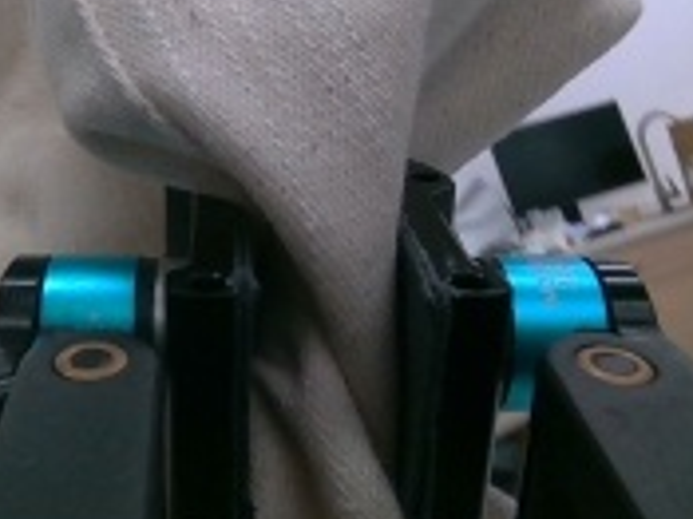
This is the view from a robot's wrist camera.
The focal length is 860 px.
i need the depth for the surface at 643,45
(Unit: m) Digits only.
4.128
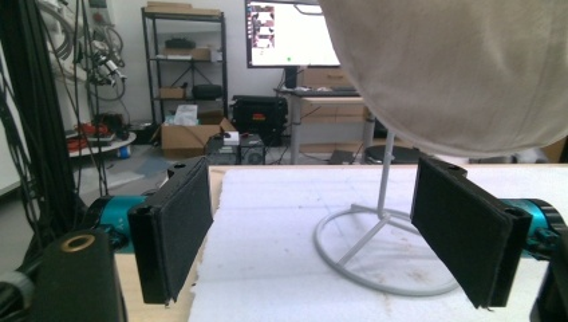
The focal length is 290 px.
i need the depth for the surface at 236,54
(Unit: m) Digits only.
3.244
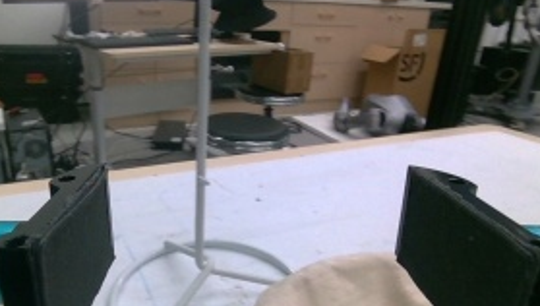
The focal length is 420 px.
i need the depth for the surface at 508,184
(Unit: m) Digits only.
0.540
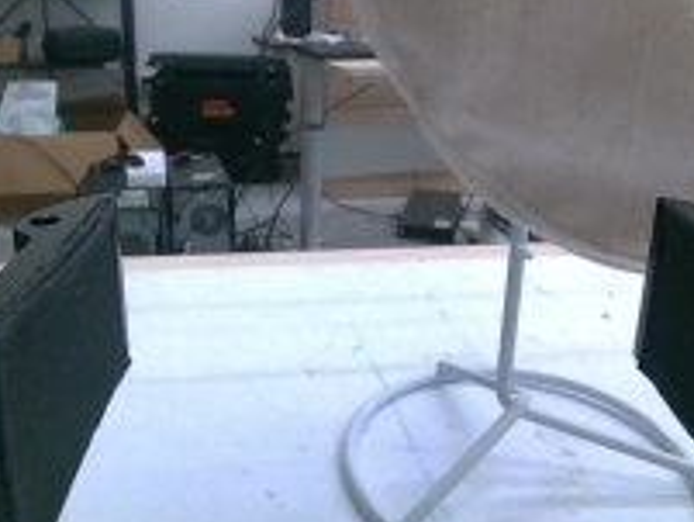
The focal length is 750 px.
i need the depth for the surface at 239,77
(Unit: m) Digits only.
2.822
